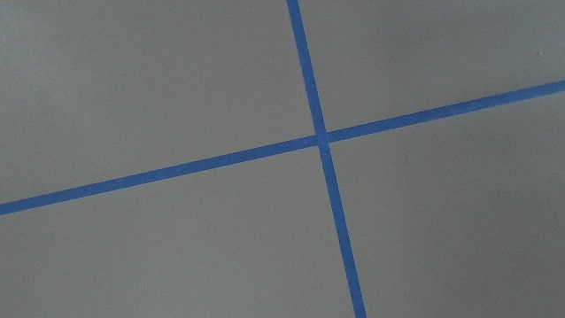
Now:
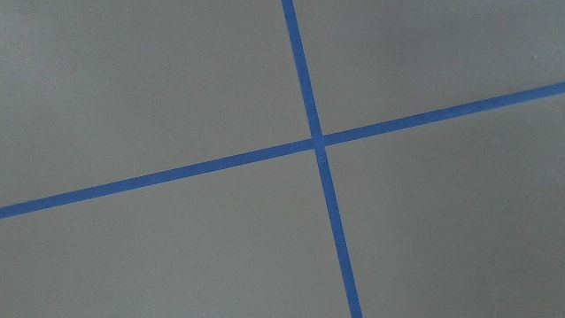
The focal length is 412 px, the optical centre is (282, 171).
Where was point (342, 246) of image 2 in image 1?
[346, 243]
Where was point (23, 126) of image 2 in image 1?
[26, 121]
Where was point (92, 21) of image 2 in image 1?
[95, 17]
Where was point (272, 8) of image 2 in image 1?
[276, 3]
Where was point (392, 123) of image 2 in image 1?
[397, 120]
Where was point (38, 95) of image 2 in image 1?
[41, 90]
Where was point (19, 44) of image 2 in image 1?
[22, 40]
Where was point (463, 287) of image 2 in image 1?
[468, 285]
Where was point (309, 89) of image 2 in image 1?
[313, 86]
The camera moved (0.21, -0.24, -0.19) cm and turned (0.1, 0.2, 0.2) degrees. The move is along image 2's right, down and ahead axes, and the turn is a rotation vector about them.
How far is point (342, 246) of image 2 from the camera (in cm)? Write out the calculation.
Same point in image 1: (346, 243)
Lens distortion: small
Without the rotation = (346, 243) rotated by (-0.1, -0.2, -0.2) degrees = (345, 243)
Shift in x = 345 - 342 = 3 px, too small to triangulate
Depth by eye ≈ 37.1 cm
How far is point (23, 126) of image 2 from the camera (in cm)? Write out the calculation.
Same point in image 1: (26, 121)
Lens distortion: small
Without the rotation = (26, 121) rotated by (-0.1, -0.2, -0.2) degrees = (24, 123)
Shift in y = 123 - 126 = -3 px, too small to triangulate
Depth by eye ≈ 37.7 cm
